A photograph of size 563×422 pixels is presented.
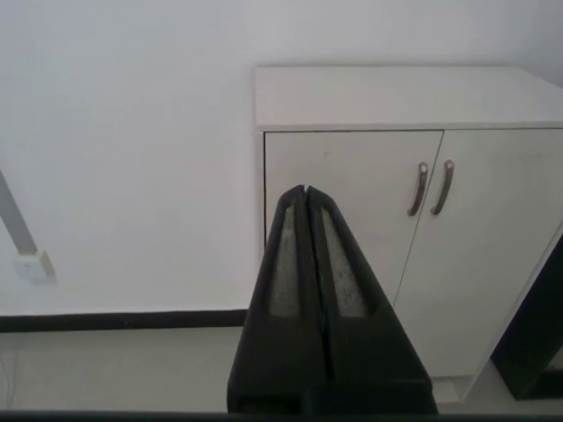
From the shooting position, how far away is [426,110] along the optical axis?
0.592 metres

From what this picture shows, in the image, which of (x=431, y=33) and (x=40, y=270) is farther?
(x=40, y=270)

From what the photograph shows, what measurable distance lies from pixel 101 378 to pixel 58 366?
14.8 cm

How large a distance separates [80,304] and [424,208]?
105.2cm

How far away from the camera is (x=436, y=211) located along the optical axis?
2.117ft

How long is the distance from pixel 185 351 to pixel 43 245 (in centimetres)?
51.6

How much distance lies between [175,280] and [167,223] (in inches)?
8.60

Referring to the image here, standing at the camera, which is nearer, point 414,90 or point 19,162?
point 414,90

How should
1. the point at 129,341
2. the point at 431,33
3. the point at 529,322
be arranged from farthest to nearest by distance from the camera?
the point at 129,341 > the point at 529,322 > the point at 431,33

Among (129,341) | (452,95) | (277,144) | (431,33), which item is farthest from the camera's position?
(129,341)

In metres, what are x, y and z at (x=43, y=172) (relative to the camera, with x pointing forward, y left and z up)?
(0.906, 0.569, 0.091)

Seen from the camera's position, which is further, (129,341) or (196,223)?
(129,341)

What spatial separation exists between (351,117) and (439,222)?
256 mm

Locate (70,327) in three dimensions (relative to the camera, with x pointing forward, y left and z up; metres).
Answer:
(1.220, 0.681, -0.378)

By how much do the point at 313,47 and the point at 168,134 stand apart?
369mm

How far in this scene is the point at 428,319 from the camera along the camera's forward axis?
2.735 ft

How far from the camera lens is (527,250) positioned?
0.726 m

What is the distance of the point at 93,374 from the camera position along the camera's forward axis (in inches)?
44.31

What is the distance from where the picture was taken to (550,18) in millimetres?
781

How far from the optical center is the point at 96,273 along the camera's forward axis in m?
1.106

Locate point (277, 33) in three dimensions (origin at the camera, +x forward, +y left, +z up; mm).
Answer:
(764, 8, 352)

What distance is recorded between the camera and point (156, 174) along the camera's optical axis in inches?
36.53

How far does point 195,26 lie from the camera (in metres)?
0.747
